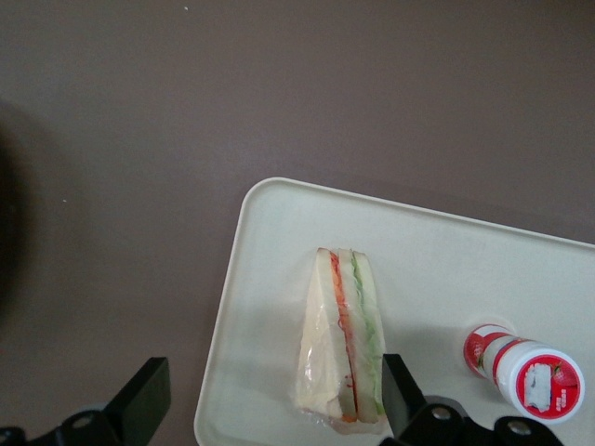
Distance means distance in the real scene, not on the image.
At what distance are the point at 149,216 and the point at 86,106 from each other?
0.409 feet

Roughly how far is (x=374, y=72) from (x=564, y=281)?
26.8 cm

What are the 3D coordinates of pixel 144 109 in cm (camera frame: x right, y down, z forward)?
(-15.1, -11.6, 34.9)

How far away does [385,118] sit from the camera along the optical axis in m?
0.346

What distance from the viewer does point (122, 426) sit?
11.0cm

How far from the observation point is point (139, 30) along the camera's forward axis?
0.352 metres

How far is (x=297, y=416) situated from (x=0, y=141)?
387 millimetres

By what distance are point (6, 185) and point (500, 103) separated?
483 mm

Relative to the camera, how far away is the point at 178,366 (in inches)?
13.33

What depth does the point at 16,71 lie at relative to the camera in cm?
35.2

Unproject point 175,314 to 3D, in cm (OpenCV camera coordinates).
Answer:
(-11.9, 8.2, 34.1)

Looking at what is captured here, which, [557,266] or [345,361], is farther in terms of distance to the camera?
[557,266]

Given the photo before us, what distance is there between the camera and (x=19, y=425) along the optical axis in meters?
0.337

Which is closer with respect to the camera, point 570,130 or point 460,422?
point 460,422

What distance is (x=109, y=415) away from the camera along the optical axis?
0.109 m

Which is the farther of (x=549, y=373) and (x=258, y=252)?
(x=258, y=252)

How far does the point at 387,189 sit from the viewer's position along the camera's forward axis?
0.343m
